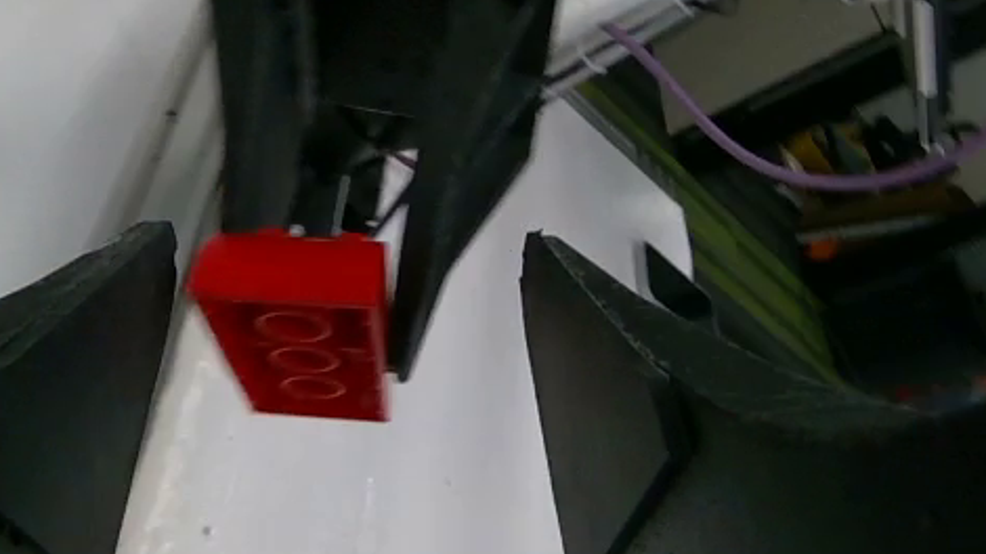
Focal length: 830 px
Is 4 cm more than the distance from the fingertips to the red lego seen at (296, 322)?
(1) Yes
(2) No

(1) Yes

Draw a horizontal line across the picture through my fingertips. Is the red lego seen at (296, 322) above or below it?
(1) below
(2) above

(1) below

